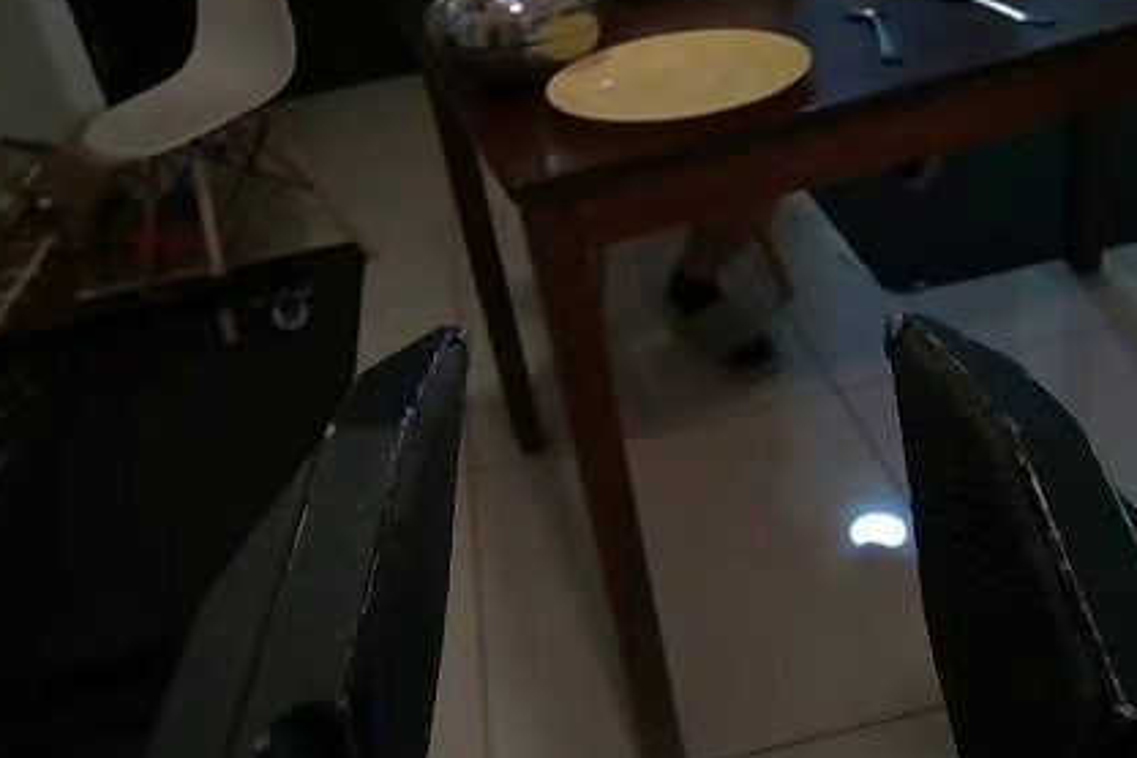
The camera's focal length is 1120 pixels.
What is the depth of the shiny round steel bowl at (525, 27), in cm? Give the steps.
True size: about 15.1 cm
Endpoints: (426, 27), (598, 27)
Size in pixels = 598 - 426 = 172 px
Distance from the camera = focal length * true size / size in pixels = 1120 * 15.1 / 172 = 98.3 cm
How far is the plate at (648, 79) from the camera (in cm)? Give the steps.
True size: about 20.6 cm
Endpoints: (548, 92), (811, 60)
Size in pixels = sqrt((811 - 548)^2 + (92 - 60)^2) = 265 px
Distance from the camera = focal length * true size / size in pixels = 1120 * 20.6 / 265 = 87.1 cm
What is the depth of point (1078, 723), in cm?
7.1
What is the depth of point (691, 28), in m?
1.016
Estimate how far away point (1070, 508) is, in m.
0.080
